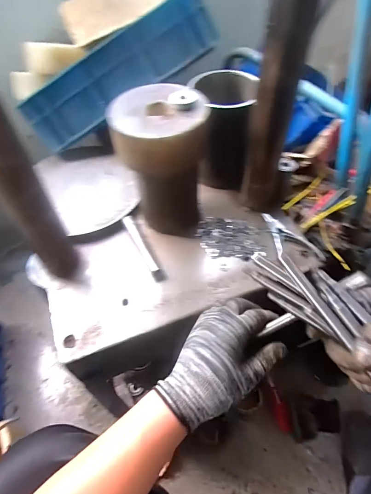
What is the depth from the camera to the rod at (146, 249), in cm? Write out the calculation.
Opposite edges: (125, 216), (162, 281)
True span across the view ≈ 13.5 cm
Span in pixels = sqrt((162 - 125)^2 + (281 - 216)^2) = 75 px
Focal length ≈ 330 px
Distance from the camera = focal length * true span / span in pixels = 330 * 13.5 / 75 = 59.4 cm
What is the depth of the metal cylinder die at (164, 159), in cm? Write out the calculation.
Opposite edges: (163, 82), (163, 234)
True span across the view ≈ 26.8 cm
Span in pixels = 234 - 82 = 152 px
Distance from the camera = focal length * true span / span in pixels = 330 * 26.8 / 152 = 58.2 cm
